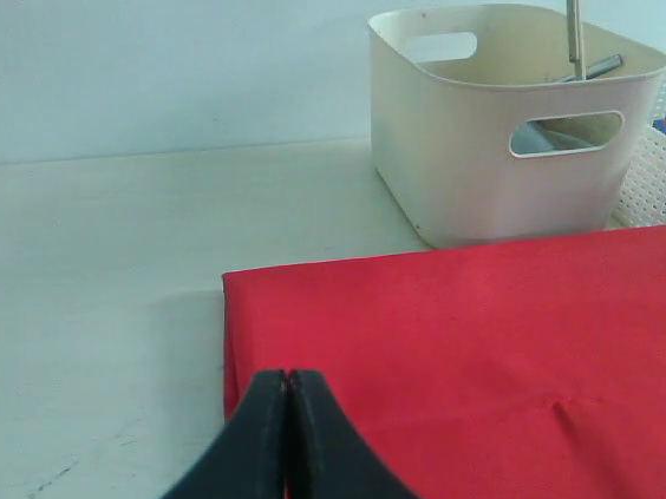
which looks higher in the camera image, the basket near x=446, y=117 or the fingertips The basket near x=446, y=117.
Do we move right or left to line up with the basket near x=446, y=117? Right.
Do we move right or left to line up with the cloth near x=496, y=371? Right.
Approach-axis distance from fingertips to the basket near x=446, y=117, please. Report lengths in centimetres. 32 centimetres.
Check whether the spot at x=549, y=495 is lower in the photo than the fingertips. Yes.
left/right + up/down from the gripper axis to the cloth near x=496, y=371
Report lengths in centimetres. Right: 13 centimetres, down: 12 centimetres.
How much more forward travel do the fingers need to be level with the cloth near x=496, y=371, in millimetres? 207 millimetres.
